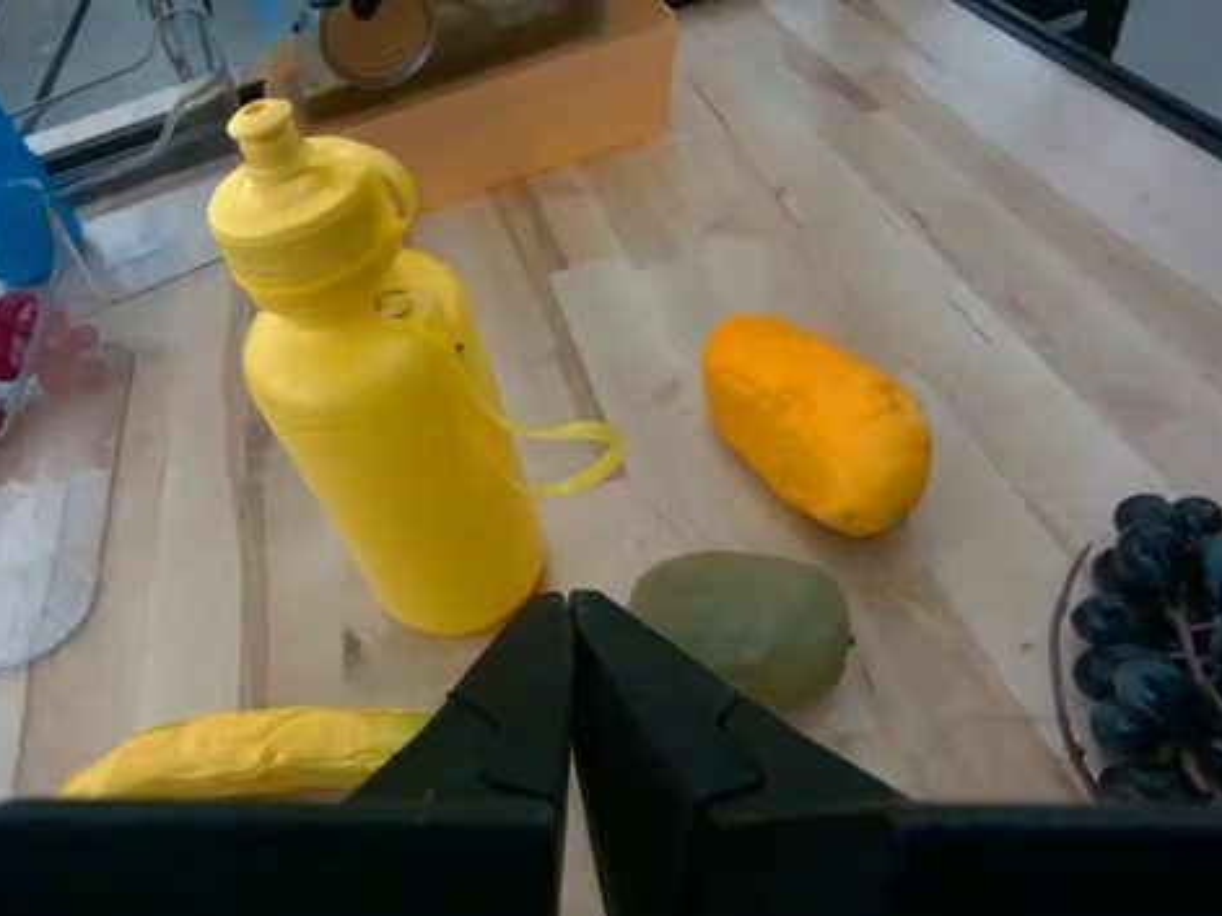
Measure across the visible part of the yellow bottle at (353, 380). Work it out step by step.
Real size ≈ 7.1 cm
Endpoints: (278, 440), (465, 293)
Size in pixels = √((465 - 278)² + (440 - 293)²) = 238 px
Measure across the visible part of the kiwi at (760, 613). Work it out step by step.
Real size ≈ 6.1 cm
Endpoints: (678, 555), (841, 671)
Size in pixels = √((841 - 678)² + (671 - 555)²) = 200 px
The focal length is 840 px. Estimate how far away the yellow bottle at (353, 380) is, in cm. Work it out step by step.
Depth = focal length · real size / size in pixels = 840 · 7.1 / 238 = 25.1 cm
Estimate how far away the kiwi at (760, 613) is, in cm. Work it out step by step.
Depth = focal length · real size / size in pixels = 840 · 6.1 / 200 = 25.6 cm
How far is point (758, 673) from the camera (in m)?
0.253
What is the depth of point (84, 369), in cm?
49.8
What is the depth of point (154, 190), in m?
0.650
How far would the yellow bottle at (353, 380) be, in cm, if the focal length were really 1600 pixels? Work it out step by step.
Depth = focal length · real size / size in pixels = 1600 · 7.1 / 238 = 47.7 cm
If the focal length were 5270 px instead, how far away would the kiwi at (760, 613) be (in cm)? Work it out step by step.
Depth = focal length · real size / size in pixels = 5270 · 6.1 / 200 = 160.7 cm
